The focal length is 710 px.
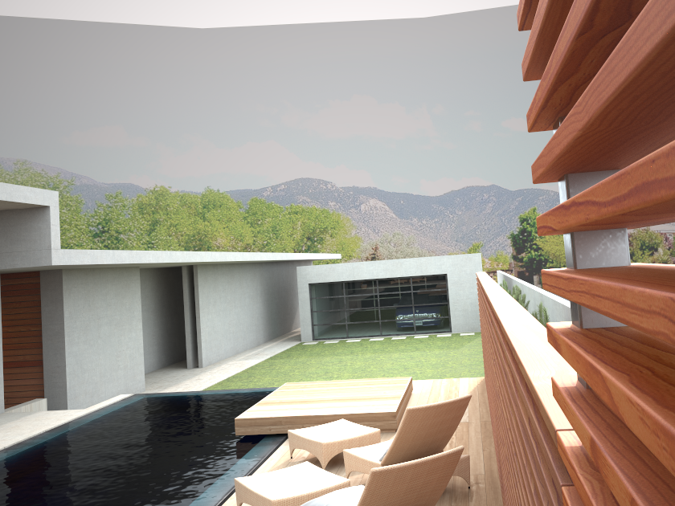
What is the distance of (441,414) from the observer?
6131mm

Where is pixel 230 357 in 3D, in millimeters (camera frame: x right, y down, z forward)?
(-3444, 3330, 23262)

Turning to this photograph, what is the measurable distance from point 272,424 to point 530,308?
11.3 metres

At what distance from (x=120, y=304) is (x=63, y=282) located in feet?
7.64

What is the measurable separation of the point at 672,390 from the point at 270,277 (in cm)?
2814

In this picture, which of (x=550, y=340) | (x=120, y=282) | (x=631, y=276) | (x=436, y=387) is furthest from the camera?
(x=120, y=282)

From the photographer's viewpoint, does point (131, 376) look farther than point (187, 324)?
No

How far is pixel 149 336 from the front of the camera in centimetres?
2097

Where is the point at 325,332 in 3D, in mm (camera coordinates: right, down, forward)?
(-452, 2909, 26540)

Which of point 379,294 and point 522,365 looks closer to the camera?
point 522,365

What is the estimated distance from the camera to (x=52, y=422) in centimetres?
1100

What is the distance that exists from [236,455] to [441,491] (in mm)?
3895

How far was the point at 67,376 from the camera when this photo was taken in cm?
1409

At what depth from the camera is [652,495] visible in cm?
58

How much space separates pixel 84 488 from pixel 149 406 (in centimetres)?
446

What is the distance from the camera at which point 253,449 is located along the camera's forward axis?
837 centimetres

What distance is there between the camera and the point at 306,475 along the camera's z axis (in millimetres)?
6175

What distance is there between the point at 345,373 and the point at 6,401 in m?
7.45

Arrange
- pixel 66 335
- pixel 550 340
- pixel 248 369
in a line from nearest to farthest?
1. pixel 550 340
2. pixel 66 335
3. pixel 248 369

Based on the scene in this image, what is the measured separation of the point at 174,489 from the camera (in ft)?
23.2

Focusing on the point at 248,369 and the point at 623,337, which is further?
the point at 248,369

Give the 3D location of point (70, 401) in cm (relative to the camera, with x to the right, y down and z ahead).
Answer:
(-516, 287, 1413)

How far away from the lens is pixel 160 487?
7.20m
